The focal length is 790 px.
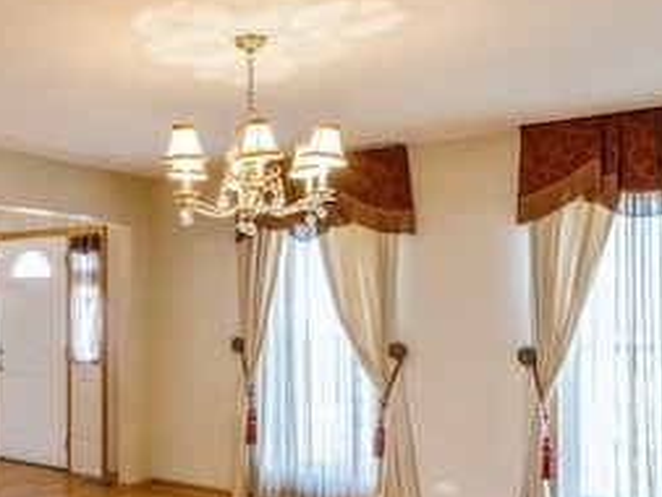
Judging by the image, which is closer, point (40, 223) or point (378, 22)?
point (378, 22)

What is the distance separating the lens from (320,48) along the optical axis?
3.39m

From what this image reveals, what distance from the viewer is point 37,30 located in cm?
292

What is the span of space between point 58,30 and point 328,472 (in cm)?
383

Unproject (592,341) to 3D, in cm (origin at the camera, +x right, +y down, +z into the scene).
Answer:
(149, 57, 512)

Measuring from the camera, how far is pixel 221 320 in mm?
6231

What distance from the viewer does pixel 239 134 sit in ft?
10.4

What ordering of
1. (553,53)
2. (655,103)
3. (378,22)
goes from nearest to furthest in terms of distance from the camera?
(378,22) → (553,53) → (655,103)

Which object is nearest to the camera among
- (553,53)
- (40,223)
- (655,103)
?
(553,53)

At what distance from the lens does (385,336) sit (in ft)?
18.1

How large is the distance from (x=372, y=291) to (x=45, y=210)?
2.37m

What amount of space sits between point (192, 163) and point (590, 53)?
1823 millimetres

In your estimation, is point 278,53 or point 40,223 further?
point 40,223

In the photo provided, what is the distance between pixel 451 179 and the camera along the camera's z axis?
553cm

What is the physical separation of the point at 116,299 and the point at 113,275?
207mm

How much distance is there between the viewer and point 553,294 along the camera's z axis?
5149 millimetres

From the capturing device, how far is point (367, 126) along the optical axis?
504 centimetres

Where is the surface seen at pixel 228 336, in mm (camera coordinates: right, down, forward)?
(-826, 699, 6193)

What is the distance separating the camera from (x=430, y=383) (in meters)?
5.47

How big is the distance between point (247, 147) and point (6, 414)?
216 inches

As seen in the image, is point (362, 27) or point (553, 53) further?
point (553, 53)

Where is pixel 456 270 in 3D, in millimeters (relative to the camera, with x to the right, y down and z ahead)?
(764, 163, 5463)

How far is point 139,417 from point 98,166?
7.06 feet
